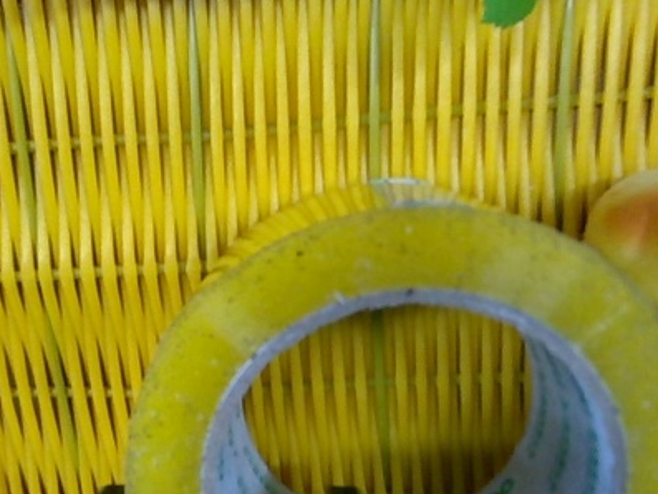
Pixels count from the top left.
* **the spot at pixel (333, 53) distance from the tape located at (420, 438):** 10.2 centimeters.
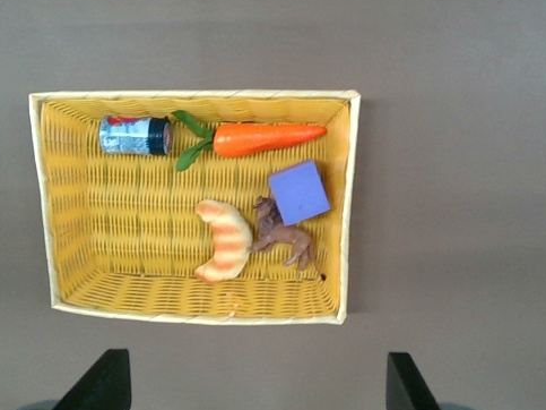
* **the yellow basket located at (193, 97) distance from the spot at pixel (492, 287):** 46.2 centimeters.
